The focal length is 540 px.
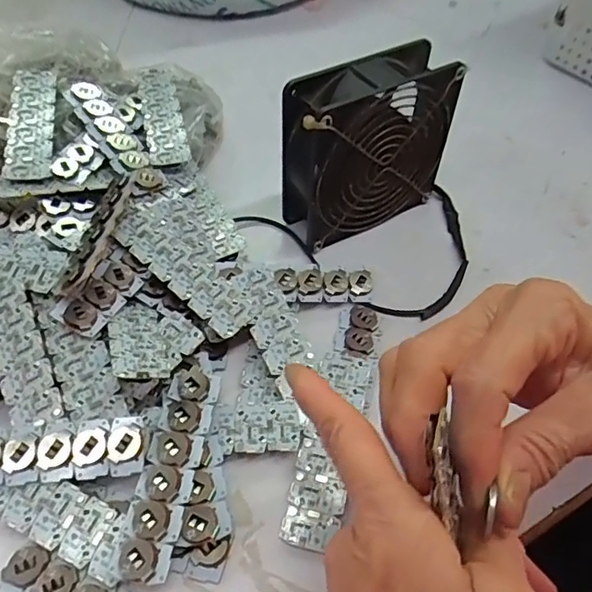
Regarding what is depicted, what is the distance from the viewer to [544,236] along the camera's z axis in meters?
0.419

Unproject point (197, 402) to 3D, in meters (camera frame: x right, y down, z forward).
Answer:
(-0.054, 0.059, 0.296)

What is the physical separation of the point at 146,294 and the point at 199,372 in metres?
0.069

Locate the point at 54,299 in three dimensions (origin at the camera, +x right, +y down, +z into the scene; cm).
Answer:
(-14.5, 0.2, 32.3)

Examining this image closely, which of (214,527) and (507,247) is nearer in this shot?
(214,527)

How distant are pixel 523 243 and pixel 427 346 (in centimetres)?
26.5

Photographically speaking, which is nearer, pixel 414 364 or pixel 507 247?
pixel 414 364

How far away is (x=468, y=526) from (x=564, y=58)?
0.550m

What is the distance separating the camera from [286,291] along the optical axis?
0.354 meters

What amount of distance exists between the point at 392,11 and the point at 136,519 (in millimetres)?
701

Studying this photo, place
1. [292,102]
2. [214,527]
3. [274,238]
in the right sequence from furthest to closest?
[274,238]
[292,102]
[214,527]

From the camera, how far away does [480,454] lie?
178 mm

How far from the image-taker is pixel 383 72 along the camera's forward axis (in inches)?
13.14

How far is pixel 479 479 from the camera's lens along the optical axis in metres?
0.179

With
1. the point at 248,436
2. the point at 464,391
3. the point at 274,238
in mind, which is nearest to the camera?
the point at 464,391

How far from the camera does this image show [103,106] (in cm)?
40.4

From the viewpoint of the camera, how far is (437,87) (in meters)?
0.345

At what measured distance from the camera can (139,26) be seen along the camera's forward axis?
2.136 ft

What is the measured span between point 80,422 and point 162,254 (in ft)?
0.375

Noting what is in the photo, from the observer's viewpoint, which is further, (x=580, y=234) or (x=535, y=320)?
(x=580, y=234)

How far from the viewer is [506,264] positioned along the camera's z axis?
0.399 meters

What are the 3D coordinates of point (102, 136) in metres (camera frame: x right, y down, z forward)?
(-0.141, -0.117, 0.393)

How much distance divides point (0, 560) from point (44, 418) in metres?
0.069
